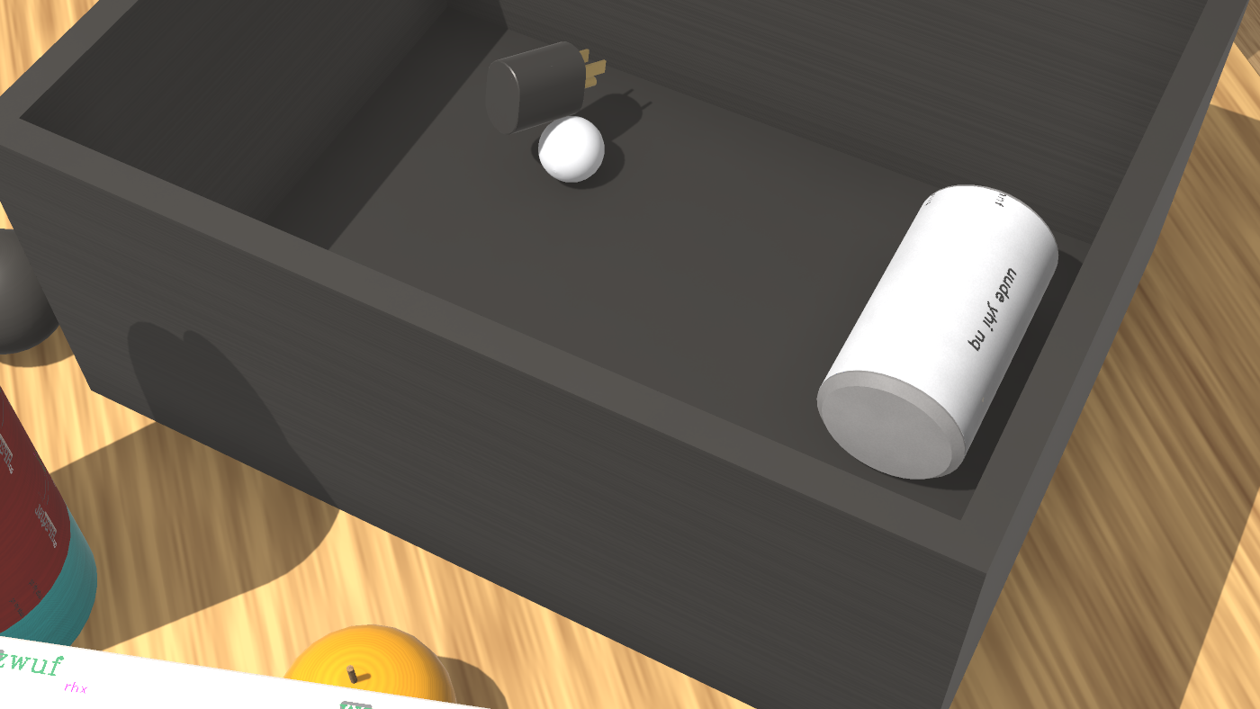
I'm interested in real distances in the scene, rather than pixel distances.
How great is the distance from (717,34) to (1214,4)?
0.247m

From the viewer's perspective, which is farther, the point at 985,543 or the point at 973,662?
the point at 973,662

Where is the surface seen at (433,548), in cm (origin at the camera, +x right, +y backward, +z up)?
(-8.2, -70.0, -8.1)

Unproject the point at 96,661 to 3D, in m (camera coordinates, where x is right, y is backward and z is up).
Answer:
(-0.143, -0.448, -0.082)

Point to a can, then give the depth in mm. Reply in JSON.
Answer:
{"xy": [939, 333], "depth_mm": 684}

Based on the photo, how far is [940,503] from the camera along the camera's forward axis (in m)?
0.713

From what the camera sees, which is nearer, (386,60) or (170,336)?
(170,336)

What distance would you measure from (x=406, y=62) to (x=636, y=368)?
0.755 feet

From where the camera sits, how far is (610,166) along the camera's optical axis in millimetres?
828

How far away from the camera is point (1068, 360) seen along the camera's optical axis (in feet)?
1.809

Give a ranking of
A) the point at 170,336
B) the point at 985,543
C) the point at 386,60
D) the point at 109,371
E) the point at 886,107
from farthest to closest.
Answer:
the point at 386,60
the point at 886,107
the point at 109,371
the point at 170,336
the point at 985,543

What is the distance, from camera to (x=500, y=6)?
34.46 inches

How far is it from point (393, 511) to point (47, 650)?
0.814 feet

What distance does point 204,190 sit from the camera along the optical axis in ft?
2.468

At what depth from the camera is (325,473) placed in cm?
69.6

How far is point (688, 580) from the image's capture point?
1.990 feet

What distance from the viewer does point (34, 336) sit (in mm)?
745

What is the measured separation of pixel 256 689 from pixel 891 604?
21.2 cm
